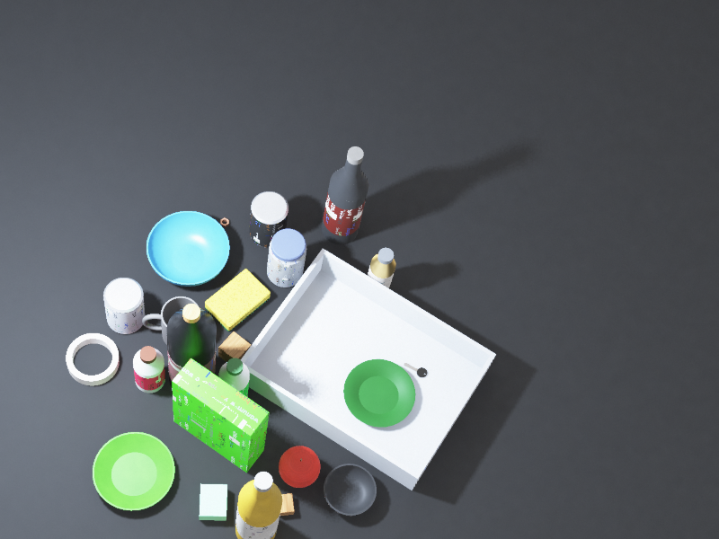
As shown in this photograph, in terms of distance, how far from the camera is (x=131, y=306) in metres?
2.495

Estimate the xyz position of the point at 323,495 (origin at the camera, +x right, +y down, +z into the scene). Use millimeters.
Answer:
(-66, 423, 2490)

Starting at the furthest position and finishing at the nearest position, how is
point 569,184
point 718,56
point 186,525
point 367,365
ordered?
1. point 718,56
2. point 569,184
3. point 367,365
4. point 186,525

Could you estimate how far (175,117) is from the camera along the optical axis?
9.233ft

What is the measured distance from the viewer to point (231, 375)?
7.985 ft

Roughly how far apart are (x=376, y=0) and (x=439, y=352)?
0.865 m

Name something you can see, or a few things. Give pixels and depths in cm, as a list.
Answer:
- jar (286,258): 255.5 cm
- can (267,216): 261.0 cm

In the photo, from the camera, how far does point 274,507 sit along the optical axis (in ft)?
7.411

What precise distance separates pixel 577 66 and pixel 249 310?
96.5 cm

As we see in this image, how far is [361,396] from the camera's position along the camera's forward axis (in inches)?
101.46

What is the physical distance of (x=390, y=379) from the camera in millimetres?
2599

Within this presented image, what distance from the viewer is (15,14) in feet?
9.457

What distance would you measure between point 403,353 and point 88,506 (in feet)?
2.205

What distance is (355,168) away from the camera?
8.181 feet

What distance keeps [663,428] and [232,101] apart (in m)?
1.124

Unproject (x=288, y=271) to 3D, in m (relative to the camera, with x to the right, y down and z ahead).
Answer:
(-0.138, 0.004, 2.598)

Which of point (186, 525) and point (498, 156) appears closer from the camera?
point (186, 525)

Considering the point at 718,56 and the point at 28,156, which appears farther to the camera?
the point at 718,56
